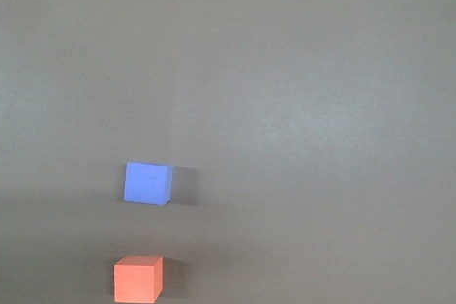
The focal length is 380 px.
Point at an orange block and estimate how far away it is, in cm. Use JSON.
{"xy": [138, 275], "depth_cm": 58.1}
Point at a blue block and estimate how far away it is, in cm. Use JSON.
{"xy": [147, 179], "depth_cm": 55.6}
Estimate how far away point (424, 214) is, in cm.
63.3
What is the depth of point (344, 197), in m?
0.628
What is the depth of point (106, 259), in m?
0.637
